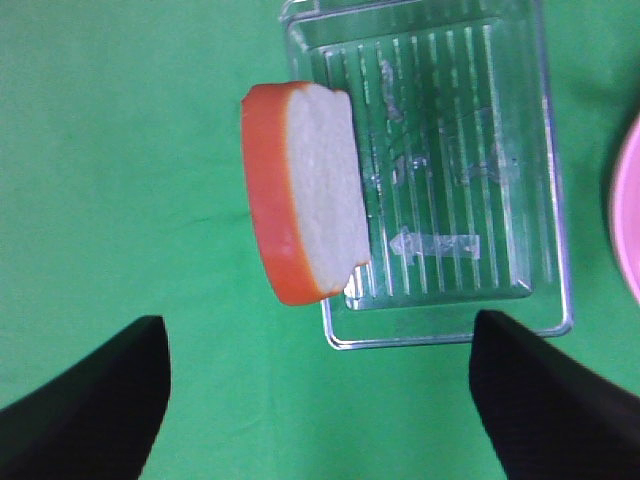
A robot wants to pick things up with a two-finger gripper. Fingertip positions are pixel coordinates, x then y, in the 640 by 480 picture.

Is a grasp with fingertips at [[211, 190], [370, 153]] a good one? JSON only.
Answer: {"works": true}

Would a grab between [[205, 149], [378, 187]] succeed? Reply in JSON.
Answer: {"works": true}

